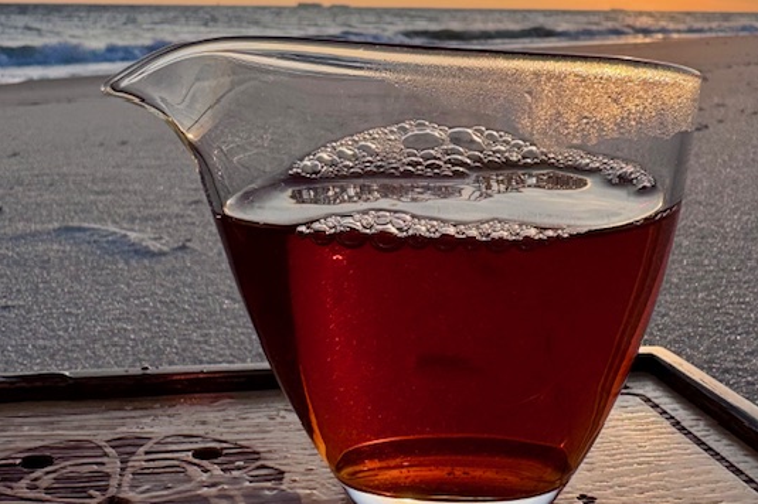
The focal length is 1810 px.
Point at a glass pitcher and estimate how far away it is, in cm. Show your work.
Location: (437, 251)
Opposite edges: (245, 38), (598, 429)
Apparent size = √((598 − 245)² + (429 − 38)²) = 527 px
True size ≈ 9.6 cm
Distance = focal length × true size ÷ apparent size = 1810 × 9.6 ÷ 527 = 33.0 cm
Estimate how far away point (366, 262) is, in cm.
32.0
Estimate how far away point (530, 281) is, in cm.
31.9
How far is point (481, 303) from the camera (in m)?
0.32
